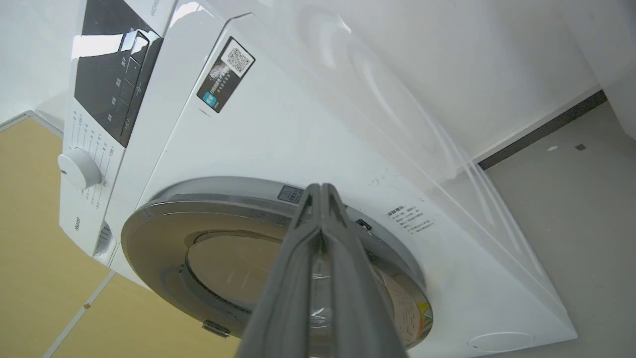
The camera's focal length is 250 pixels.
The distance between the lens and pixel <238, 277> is 47.3cm.
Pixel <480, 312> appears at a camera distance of 37.4cm.
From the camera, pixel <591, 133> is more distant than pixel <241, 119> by 35.8cm.
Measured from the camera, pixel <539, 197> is 60.7cm away.
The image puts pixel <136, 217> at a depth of 30.5cm.
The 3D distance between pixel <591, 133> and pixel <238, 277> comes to 90.8cm.
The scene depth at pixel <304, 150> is 23.7cm.
